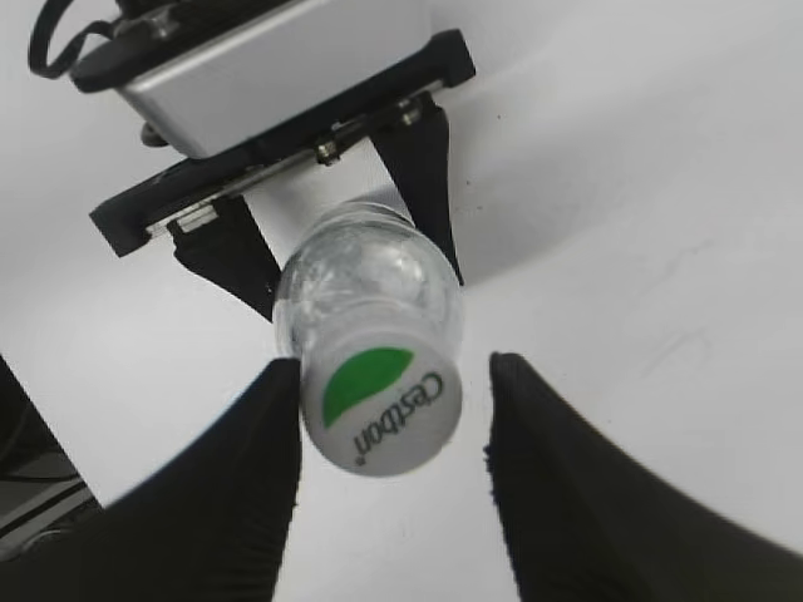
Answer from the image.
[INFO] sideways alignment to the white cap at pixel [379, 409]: left: 0.4 cm
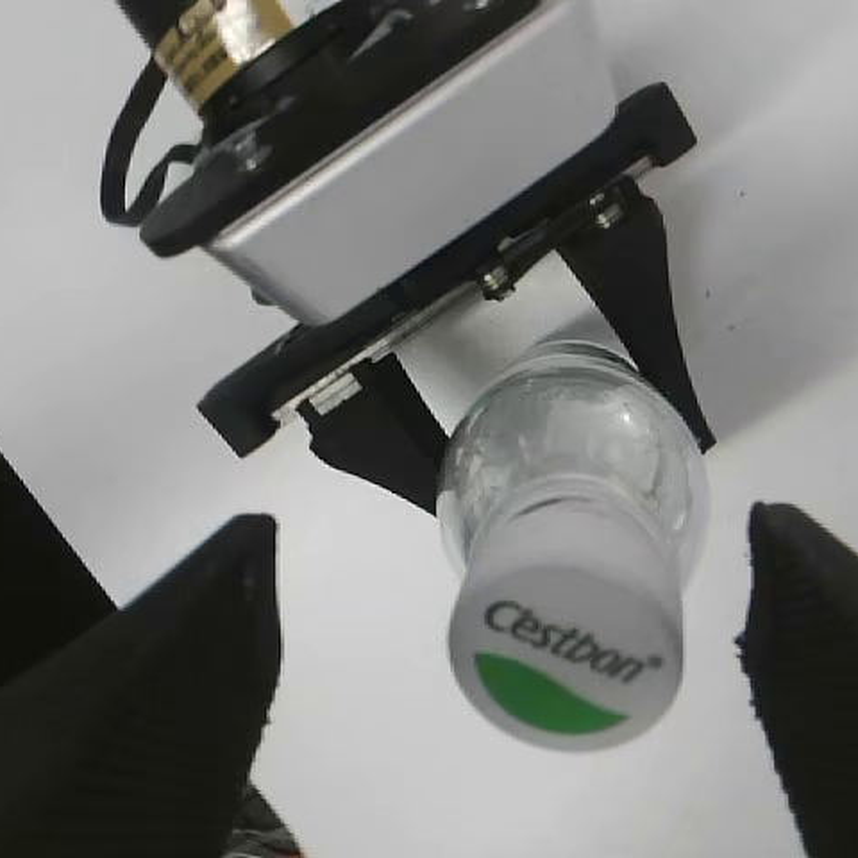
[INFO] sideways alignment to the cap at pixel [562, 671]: right: 0.6 cm
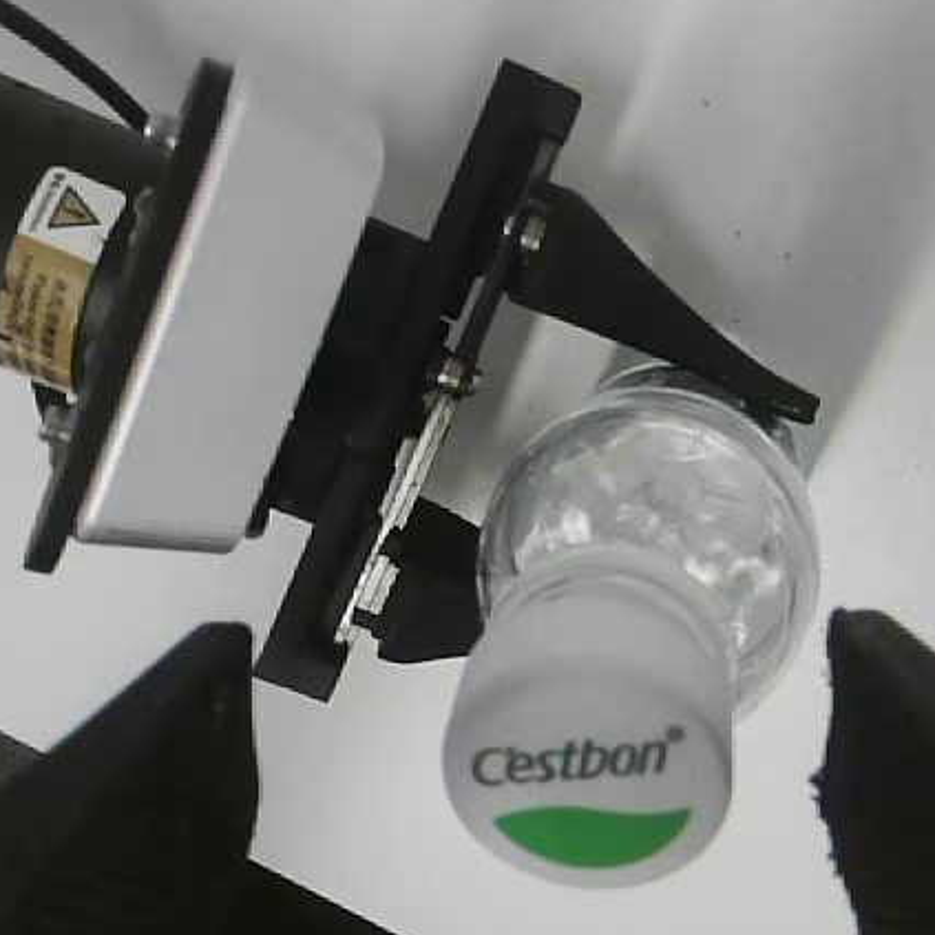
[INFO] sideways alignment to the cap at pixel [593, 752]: right: 0.5 cm
